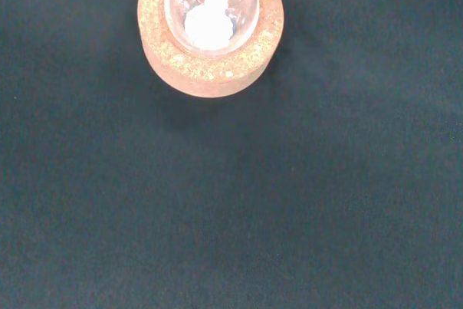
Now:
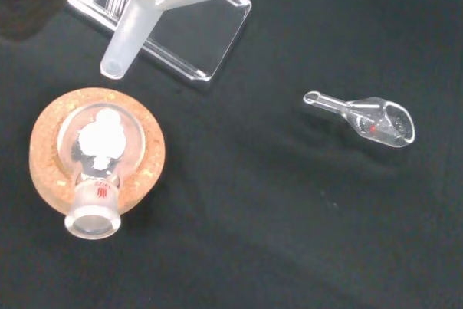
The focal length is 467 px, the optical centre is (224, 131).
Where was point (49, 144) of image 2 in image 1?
[157, 19]
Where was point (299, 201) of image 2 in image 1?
[454, 43]
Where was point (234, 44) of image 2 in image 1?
out of view
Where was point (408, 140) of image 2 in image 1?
out of view
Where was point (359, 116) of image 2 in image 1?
out of view
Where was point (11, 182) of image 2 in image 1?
[130, 69]
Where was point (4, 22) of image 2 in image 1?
out of view
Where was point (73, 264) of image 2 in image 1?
[208, 143]
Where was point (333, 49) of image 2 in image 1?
out of view
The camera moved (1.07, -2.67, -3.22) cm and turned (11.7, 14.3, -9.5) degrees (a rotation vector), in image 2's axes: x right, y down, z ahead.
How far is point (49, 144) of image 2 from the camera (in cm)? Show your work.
Same point in image 1: (157, 19)
Lens distortion: small
Without the rotation = (157, 19) rotated by (-11.7, -14.3, 9.5) degrees = (48, 93)
Parallax in y = 93 - 144 = -51 px
Pixels from centre = 93 - 131 = -38 px
Depth = (focal length * move down - pixels from centre * move ahead) / parallax = (467 * (-2.67) - (-38) * (-3.22)) / (-51) = (-1246.89 - 122.36) / (-51) = -1369.25 / (-51) = 26.8 cm
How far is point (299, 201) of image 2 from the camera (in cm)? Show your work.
Same point in image 1: (454, 43)
Lens distortion: small
Without the rotation = (454, 43) rotated by (-11.7, -14.3, 9.5) degrees = (324, 169)
Parallax in y = 169 - 201 = -32 px
Pixels from centre = 169 - 131 = 38 px
Depth = (focal length * move down - pixels from centre * move ahead) / parallax = (467 * (-2.67) - 38 * (-3.22)) / (-32) = (-1246.89 - (-122.36)) / (-32) = -1124.53 / (-32) = 35.1 cm
